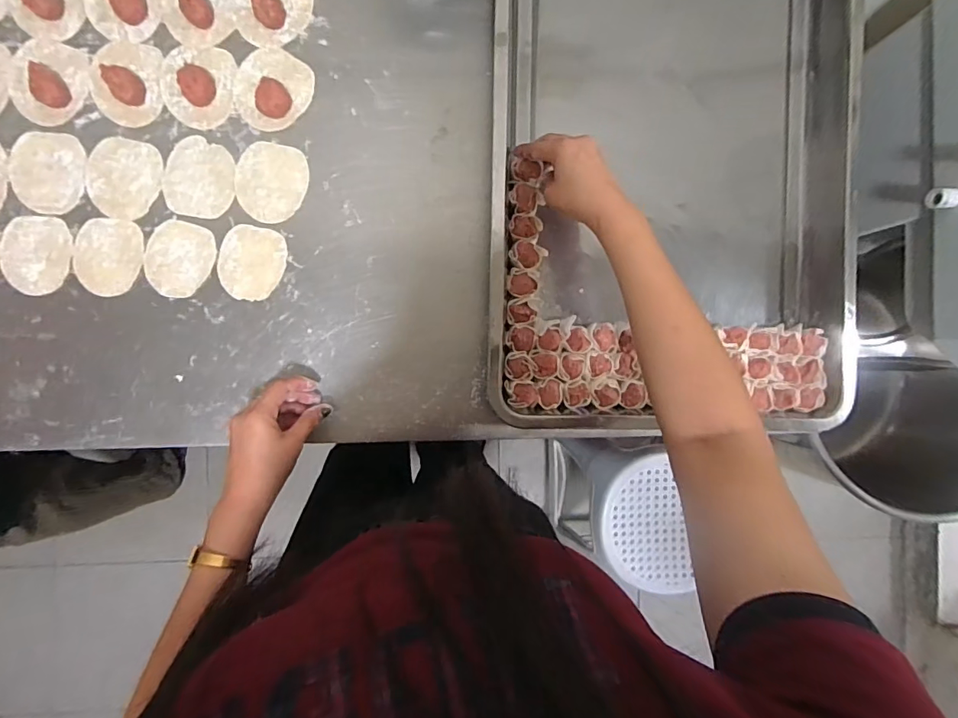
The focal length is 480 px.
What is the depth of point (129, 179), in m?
0.507
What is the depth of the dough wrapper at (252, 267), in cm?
51.4
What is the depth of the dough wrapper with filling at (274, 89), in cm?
50.7
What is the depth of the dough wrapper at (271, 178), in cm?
51.3
